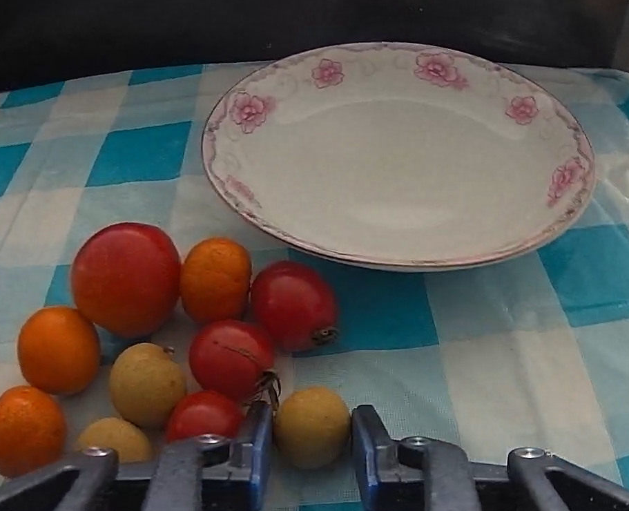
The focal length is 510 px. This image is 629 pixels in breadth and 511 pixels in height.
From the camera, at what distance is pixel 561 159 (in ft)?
0.742

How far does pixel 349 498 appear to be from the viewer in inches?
5.98

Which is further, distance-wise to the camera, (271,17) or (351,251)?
(271,17)

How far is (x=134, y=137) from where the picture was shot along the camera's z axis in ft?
0.971

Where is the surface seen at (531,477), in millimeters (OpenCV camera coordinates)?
(38, 37, 77)

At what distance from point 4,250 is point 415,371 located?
0.689ft

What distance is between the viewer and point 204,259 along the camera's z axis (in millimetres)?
184

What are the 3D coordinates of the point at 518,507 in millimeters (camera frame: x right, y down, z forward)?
(36, 43, 77)

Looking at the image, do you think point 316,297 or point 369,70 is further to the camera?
point 369,70

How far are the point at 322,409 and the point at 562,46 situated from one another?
1.072ft

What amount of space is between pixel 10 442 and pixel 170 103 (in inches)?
9.48

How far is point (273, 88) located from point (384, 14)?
0.113 m

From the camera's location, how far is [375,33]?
334 millimetres

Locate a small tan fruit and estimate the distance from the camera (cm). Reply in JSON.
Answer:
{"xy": [312, 425], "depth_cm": 13.2}

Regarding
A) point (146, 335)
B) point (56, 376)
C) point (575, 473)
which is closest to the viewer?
point (575, 473)

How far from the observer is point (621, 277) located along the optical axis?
0.673 ft

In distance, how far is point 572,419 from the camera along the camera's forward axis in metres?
0.163

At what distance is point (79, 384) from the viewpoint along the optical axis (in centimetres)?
16.9
